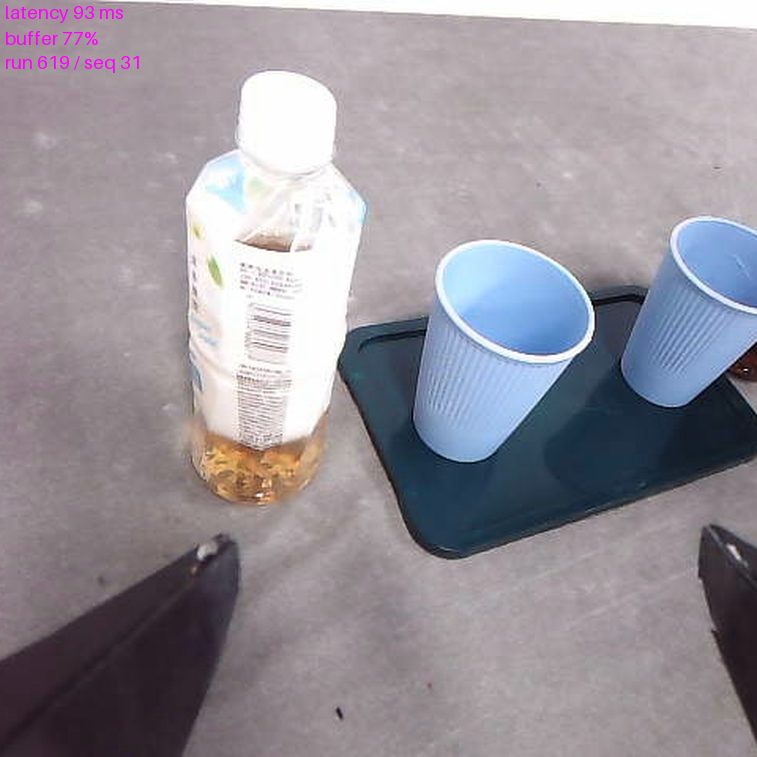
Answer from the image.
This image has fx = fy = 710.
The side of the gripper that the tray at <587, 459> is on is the right.
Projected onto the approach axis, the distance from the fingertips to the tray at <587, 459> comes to 0.289 m.
